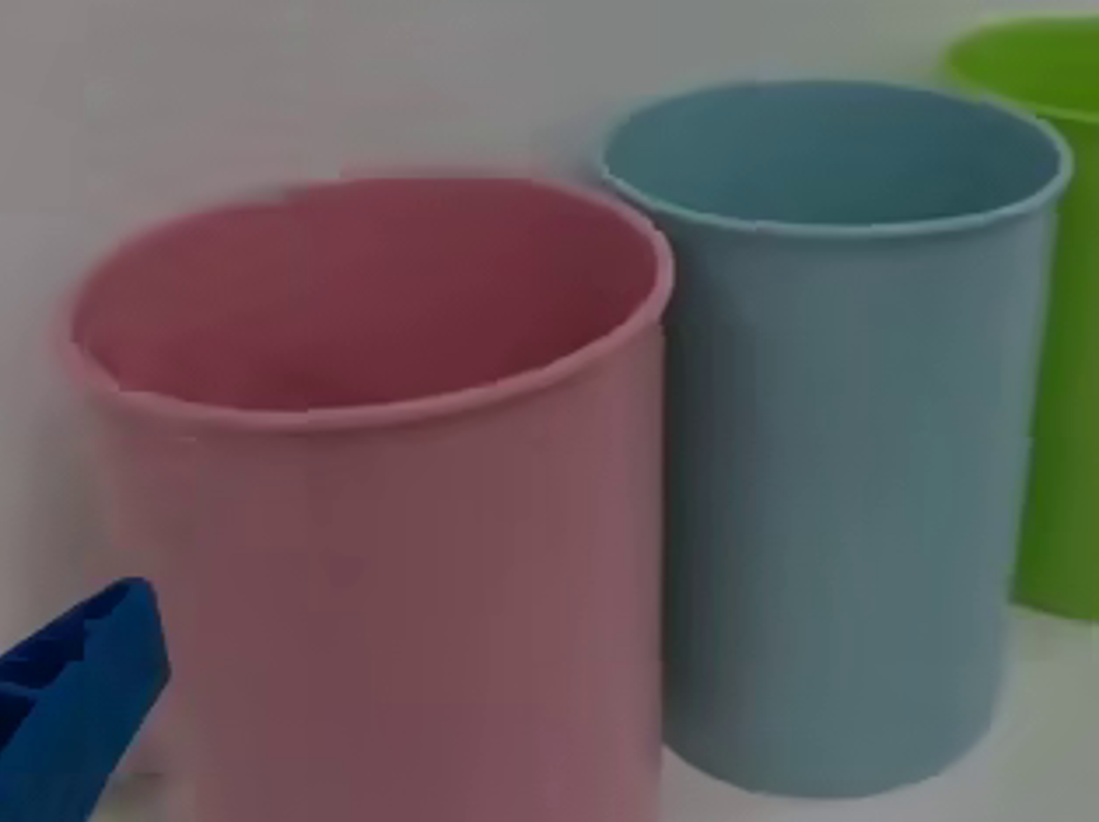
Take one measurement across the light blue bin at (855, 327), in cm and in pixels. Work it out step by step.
True size ≈ 26.7 cm
Opposite edges: (836, 82), (836, 795)
Size in the image = 795 - 82 = 713 px
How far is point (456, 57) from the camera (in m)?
0.484
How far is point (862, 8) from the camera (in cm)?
58.7
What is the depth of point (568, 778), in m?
0.379
